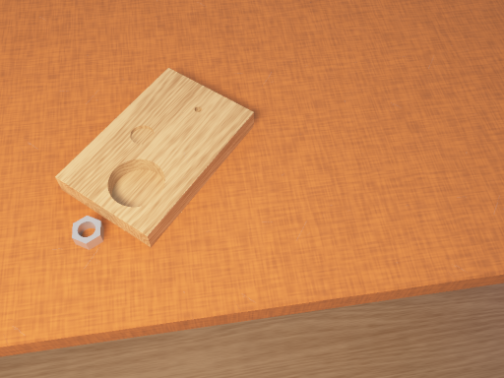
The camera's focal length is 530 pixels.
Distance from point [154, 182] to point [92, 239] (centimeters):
8 cm
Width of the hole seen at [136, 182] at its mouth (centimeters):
5 cm
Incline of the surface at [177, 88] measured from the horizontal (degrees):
0 degrees
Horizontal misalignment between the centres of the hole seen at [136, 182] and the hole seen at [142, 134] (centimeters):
6 cm
